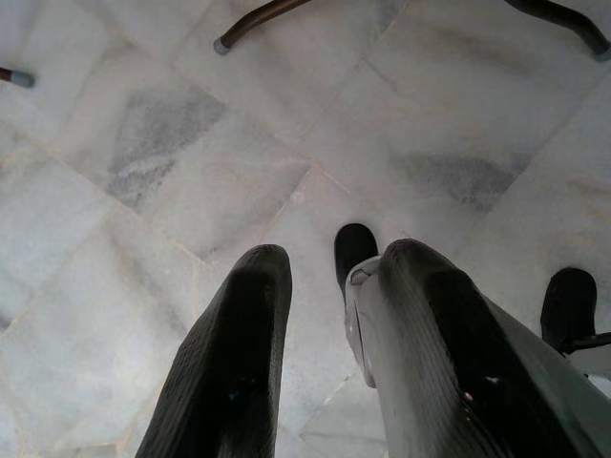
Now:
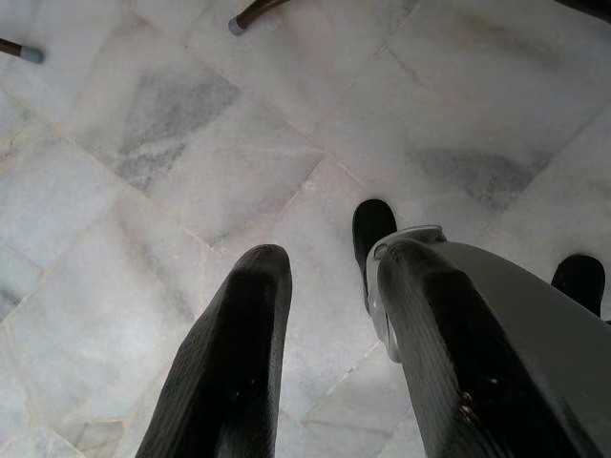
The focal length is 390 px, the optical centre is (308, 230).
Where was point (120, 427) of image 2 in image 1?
[114, 451]
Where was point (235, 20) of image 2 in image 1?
[219, 40]
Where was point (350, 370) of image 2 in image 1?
[346, 378]
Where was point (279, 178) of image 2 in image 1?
[267, 190]
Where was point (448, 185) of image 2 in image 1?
[432, 189]
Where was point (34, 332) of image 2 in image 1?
[24, 355]
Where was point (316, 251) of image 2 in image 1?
[307, 260]
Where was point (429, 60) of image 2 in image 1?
[407, 71]
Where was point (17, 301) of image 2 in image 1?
[7, 323]
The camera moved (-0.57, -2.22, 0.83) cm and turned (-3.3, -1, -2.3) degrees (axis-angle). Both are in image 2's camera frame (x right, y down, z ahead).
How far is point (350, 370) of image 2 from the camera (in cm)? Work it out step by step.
Same point in image 1: (346, 378)
Lens distortion: small
Without the rotation = (346, 378) rotated by (3.3, 1, 2.3) degrees = (347, 355)
Shift in y = 355 − 370 = -15 px
Pixels from centre = 355 − 230 = 125 px
Depth = (focal length × move down − pixels from centre × move ahead) / shift = (390 × (-2.22) − 125 × 0.83) / (-15) = (-865.8 − 103.75) / (-15) = -969.55 / (-15) = 64.6 cm
